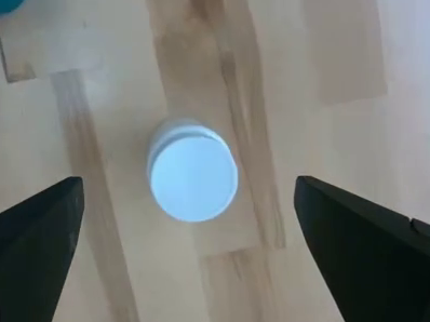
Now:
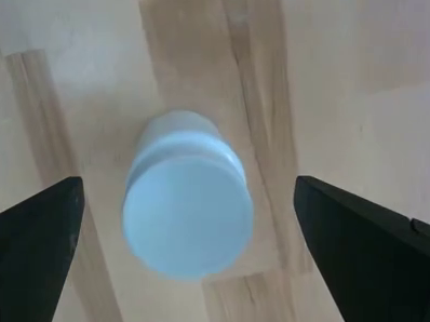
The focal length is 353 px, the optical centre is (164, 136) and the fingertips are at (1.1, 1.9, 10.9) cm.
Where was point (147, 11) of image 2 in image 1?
[159, 43]
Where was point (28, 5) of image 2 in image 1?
[70, 37]
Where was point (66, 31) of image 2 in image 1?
[96, 57]
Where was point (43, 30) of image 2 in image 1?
[79, 56]
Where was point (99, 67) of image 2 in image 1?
[120, 84]
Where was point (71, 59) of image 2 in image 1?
[100, 78]
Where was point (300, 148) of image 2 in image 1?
[274, 149]
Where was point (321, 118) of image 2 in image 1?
[289, 126]
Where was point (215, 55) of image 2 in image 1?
[209, 76]
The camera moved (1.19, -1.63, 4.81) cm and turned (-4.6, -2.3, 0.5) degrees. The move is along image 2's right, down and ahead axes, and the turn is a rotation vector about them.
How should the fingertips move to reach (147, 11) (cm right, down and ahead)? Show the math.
In image 1: (159, 43)
Lens distortion: small
With the camera's turn undone = (159, 43) rotated by (4.6, 2.3, -0.5) degrees = (172, 12)
Shift in x = 172 - 147 = 25 px
Pixels from centre = 172 - 164 = 8 px
Depth = (focal length * move right - pixels from centre * move ahead) / shift = (353 * 1.19 - 8 * 4.81) / 25 = (420.07 - 38.48) / 25 = 381.59 / 25 = 15.3 cm
Right of the camera = (x - centre x) * depth / focal length = (147 - 164) * 15.3 / 353 = -0.7 cm
Down from the camera = (y - centre y) * depth / focal length = (11 - 136) * 15.3 / 353 = -5.4 cm
From the fingertips = (right, down, depth) - fingertips = (-0.7, -5.4, 15.3) - (1.1, 1.9, 10.9) = (-1.8, -7.3, 4.4) cm
Between the fingers? no
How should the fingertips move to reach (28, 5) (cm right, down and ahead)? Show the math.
In image 1: (70, 37)
Lens distortion: small
With the camera's turn undone = (70, 37) rotated by (4.6, 2.3, -0.5) degrees = (82, 8)
Shift in x = 82 - 28 = 54 px
Pixels from centre = 82 - 164 = -82 px
Depth = (focal length * move right - pixels from centre * move ahead) / shift = (353 * 1.19 - (-82) * 4.81) / 54 = (420.07 - (-394.42)) / 54 = 814.49 / 54 = 15.1 cm
Right of the camera = (x - centre x) * depth / focal length = (28 - 164) * 15.1 / 353 = -5.8 cm
Down from the camera = (y - centre y) * depth / focal length = (5 - 136) * 15.1 / 353 = -5.6 cm
From the fingertips = (right, down, depth) - fingertips = (-5.8, -5.6, 15.1) - (1.1, 1.9, 10.9) = (-6.9, -7.5, 4.2) cm
Between the fingers? no
